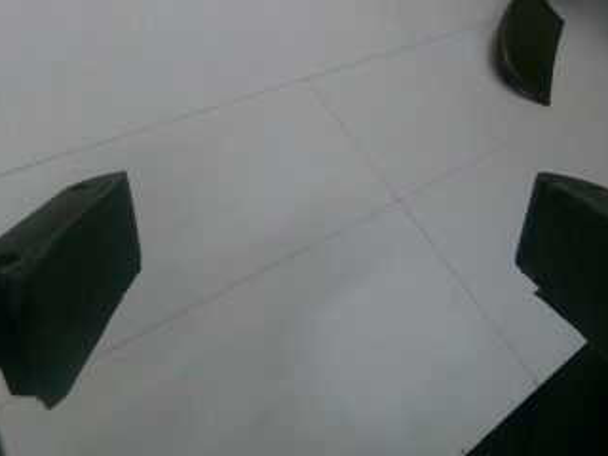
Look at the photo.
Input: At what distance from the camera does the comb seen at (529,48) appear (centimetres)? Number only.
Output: 29.5
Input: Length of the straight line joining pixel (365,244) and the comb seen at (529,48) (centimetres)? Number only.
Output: 21.2
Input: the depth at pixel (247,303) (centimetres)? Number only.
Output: 17.5
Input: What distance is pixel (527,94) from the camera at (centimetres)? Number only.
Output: 28.0
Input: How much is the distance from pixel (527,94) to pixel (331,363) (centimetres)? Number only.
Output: 23.1
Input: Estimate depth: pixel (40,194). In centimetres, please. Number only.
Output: 17.6
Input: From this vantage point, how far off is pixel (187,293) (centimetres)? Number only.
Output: 17.1
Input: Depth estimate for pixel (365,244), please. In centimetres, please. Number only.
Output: 20.1
